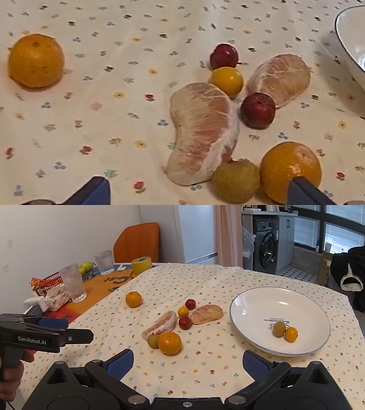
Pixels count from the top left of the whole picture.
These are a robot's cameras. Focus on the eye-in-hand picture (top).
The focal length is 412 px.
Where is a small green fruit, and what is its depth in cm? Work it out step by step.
Position in the image: (236, 181)
Opposite edges: (210, 181), (259, 181)
Size in pixels = 259 - 210 = 49 px
True size: about 2.9 cm
Depth = focal length * true size / size in pixels = 412 * 2.9 / 49 = 24.4 cm
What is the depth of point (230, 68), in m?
0.322
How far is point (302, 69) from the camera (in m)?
0.350
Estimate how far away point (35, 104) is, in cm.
28.6
